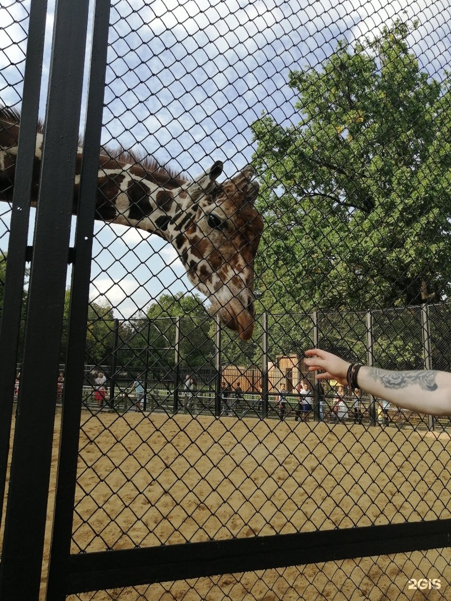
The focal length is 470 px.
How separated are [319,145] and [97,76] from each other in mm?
1185

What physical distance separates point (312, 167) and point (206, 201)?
2.24 feet

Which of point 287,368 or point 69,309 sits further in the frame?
point 287,368

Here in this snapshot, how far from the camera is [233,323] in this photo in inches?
113

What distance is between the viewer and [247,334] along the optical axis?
276 centimetres

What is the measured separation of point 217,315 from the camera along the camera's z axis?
3.62 m

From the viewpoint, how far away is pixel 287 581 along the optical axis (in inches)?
133

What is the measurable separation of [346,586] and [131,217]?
3.17 metres

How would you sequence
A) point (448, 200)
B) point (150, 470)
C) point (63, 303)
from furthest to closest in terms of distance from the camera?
point (150, 470) > point (448, 200) > point (63, 303)

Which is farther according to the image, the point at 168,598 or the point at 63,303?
the point at 168,598

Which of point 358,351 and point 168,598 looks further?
point 358,351

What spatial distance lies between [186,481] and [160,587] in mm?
2498

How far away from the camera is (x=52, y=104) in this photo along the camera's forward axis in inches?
61.9

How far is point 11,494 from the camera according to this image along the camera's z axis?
144 cm

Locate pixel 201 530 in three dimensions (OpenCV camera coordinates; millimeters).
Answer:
(-211, 2046, 4195)

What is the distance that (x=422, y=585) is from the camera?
3.37 m

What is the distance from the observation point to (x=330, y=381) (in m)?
13.2

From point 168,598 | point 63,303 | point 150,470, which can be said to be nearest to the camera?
point 63,303

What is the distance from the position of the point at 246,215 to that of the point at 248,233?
0.72 feet

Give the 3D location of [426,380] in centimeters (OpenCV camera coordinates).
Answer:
(67, 26, 157)

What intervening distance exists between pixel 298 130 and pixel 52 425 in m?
1.66

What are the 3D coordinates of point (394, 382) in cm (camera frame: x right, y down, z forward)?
(57, 28, 158)

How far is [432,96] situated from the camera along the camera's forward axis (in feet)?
10.7
